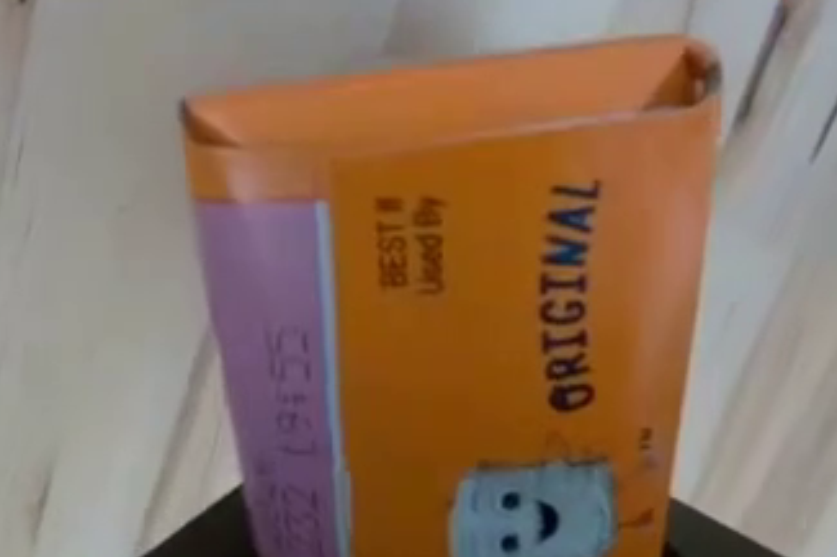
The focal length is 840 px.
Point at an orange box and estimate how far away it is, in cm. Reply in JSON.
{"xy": [457, 207], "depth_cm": 5.5}
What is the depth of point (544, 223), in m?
0.056
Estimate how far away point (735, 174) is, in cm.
18.4
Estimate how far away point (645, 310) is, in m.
0.060
